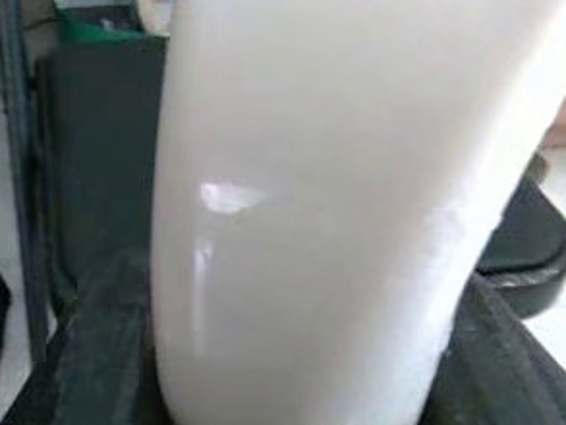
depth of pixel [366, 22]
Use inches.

Depth: 2.6 in.

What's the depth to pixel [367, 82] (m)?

Maybe 0.069 m.

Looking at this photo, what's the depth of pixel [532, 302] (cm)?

It's roughly 56.5 cm from the lens.

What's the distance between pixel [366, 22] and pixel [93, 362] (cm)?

approx 3.6 cm

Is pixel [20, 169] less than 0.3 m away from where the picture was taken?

no

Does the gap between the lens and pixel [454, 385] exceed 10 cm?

no

